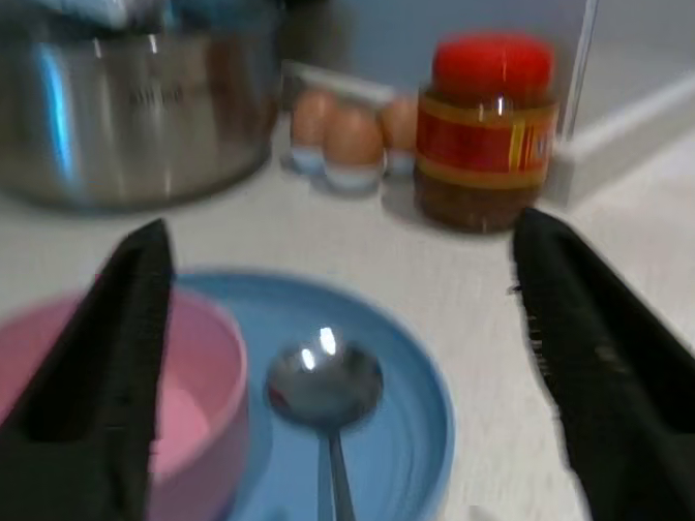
Query: Determine the additional camera distance of pixel x=199, y=84 over the plate seen at x=397, y=404.
Result: Around 0.126 meters deeper.
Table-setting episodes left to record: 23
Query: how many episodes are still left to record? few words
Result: 23 episodes left
Query: Who is nearer to the camera, pixel x=640, y=88 or the bowl seen at x=197, y=372?
Result: The bowl seen at x=197, y=372 is nearer the lens.
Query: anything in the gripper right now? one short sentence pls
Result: The gripper isn't holding anything.
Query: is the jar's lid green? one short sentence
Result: No, the jar's lid is red.
Query: Looking at this photo, is pixel x=247, y=227 or the spoon seen at x=323, y=385 farther from where the picture was taken?
Result: Pixel x=247, y=227 lies farther out.
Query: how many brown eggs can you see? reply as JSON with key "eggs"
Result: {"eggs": 3}
